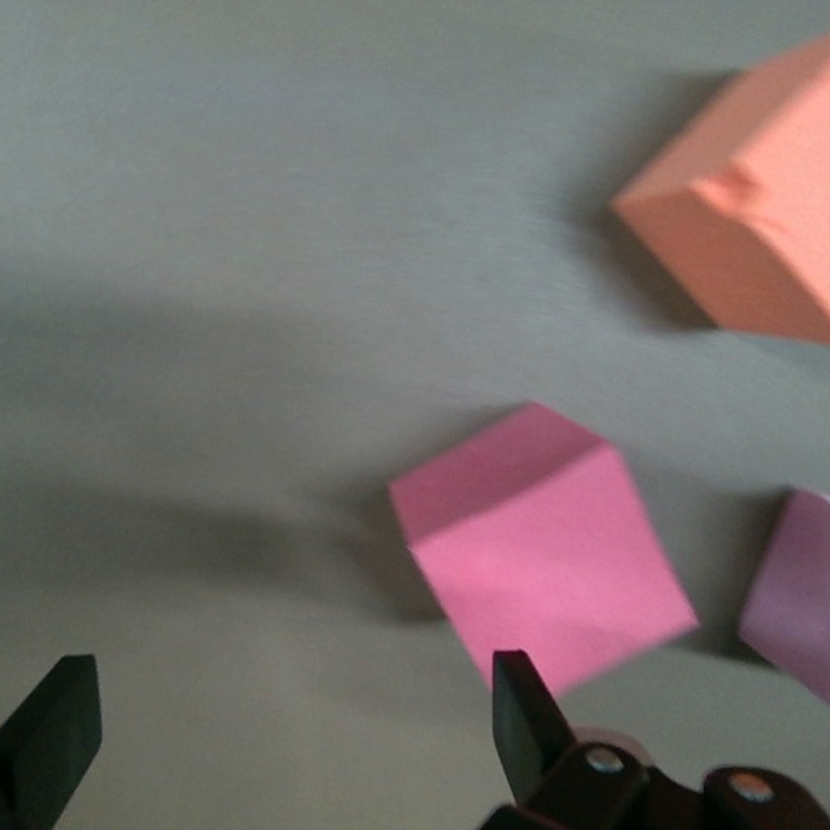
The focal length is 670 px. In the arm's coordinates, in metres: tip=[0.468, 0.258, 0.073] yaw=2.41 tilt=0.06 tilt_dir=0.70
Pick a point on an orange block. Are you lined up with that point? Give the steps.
Orange block: at (765, 203)
Where the gripper would land: (310, 547)
Error right in the image ≈ 0.115 m
Error up in the image ≈ 0.110 m
Image right, in the arm's axes = (cos(yaw), sin(yaw)) = (cos(2.41), sin(2.41)) = (-0.744, 0.668)
Image up, in the arm's axes = (-sin(yaw), cos(yaw)) = (-0.668, -0.744)
Move = error right × image right + error up × image up = 0.115 × (-0.744, 0.668) + 0.110 × (-0.668, -0.744) = (-0.159, -0.005) m
Target = tip + move = (0.468, 0.258) + (-0.159, -0.005) = (0.309, 0.253) m
Distance to move = √((-0.159)² + (-0.005)²) = 0.159 m
Lined up (within 0.02 m)? 0.159 ≥ 0.02, so no
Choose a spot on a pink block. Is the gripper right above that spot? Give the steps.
Pink block: at (531, 540)
Where the gripper would land: (310, 547)
Error right in the image ≈ 0.061 m
Error up in the image ≈ 0.025 m
Image right, in the arm's axes = (cos(yaw), sin(yaw)) = (cos(2.41), sin(2.41)) = (-0.744, 0.668)
Image up, in the arm's axes = (-sin(yaw), cos(yaw)) = (-0.668, -0.744)
Move = error right × image right + error up × image up = 0.061 × (-0.744, 0.668) + 0.025 × (-0.668, -0.744) = (-0.062, 0.022) m
Target = tip + move = (0.468, 0.258) + (-0.062, 0.022) = (0.406, 0.280) m
Distance to move = √((-0.062)² + 0.022²) = 0.066 m
Lined up (within 0.02 m)? 0.066 ≥ 0.02, so no
